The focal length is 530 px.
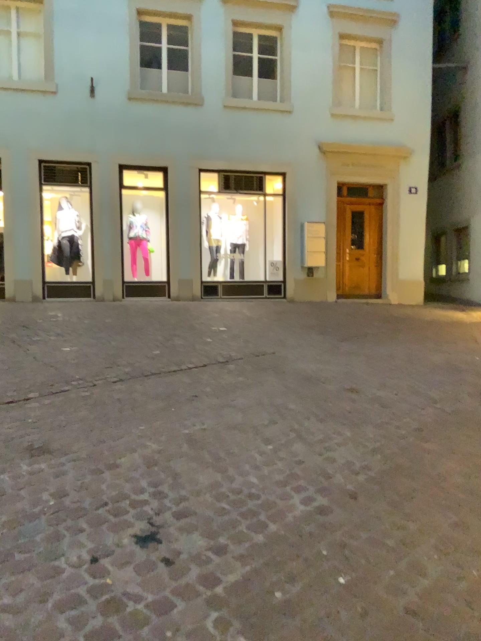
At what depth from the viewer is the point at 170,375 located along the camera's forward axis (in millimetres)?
4531

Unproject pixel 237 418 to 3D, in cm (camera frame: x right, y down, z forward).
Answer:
(-1, 71, 358)

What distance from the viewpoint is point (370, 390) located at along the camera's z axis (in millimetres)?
4312

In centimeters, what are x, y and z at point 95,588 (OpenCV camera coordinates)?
(-51, 97, 186)

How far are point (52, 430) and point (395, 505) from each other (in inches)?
80.4

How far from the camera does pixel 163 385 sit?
167 inches

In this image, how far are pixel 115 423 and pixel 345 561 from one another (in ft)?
6.04

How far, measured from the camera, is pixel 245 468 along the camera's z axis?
111 inches

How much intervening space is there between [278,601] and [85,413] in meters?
2.14

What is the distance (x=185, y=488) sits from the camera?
2578 mm

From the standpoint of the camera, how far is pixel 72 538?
7.02ft

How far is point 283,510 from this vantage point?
2.41 metres

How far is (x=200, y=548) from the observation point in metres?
2.11

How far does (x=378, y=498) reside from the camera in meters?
2.54

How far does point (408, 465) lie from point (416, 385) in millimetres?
1699

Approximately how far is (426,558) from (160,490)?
1213mm

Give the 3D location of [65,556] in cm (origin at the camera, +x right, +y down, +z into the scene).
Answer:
(-67, 93, 202)
